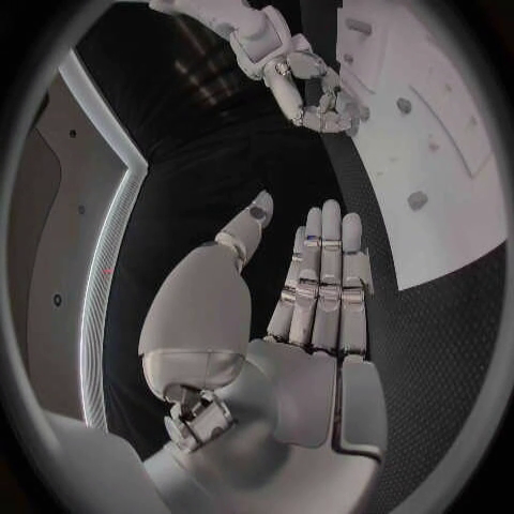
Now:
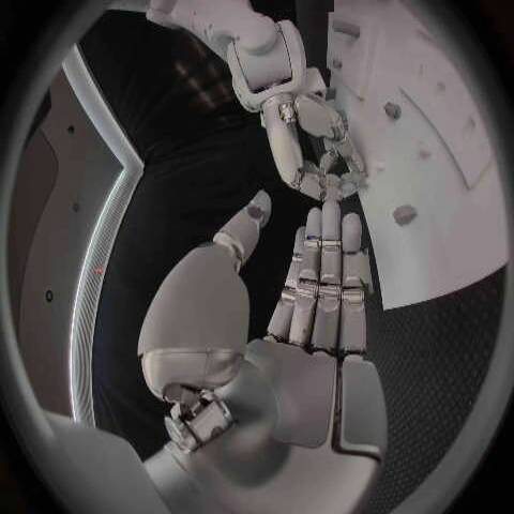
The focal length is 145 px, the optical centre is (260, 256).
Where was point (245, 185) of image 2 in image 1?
[252, 179]
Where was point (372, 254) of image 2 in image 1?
[385, 241]
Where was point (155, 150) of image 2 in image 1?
[158, 149]
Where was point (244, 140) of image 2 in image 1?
[248, 134]
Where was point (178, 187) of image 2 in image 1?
[183, 185]
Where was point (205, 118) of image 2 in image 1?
[207, 114]
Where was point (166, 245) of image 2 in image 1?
[174, 243]
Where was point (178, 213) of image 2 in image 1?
[185, 210]
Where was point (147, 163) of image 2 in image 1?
[151, 162]
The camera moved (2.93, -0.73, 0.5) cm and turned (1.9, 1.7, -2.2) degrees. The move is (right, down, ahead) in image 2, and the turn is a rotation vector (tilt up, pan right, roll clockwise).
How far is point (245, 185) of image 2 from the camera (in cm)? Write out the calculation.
Same point in image 1: (252, 179)
Lens distortion: too large to triangulate
Estimated depth ~ 78.9 cm
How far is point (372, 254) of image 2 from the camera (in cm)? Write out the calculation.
Same point in image 1: (385, 241)
Lens distortion: too large to triangulate
Estimated depth ~ 20.5 cm
